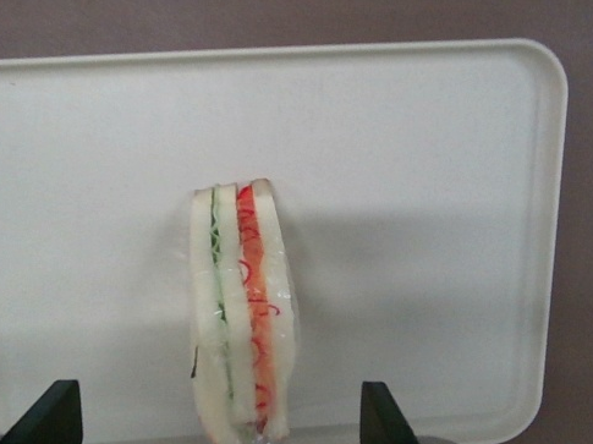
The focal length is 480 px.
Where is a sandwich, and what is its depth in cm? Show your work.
Position in the image: (239, 328)
Edge pixels: (191, 330), (297, 328)
Span in pixels = √((297 − 191)² + (330 − 328)²) = 106 px
True span ≈ 5.3 cm
Depth = focal length × true span / span in pixels = 480 × 5.3 / 106 = 24.0 cm
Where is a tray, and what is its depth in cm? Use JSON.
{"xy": [50, 181], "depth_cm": 28.0}
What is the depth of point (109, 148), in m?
0.278
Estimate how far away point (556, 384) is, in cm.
32.6
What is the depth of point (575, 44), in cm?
28.2
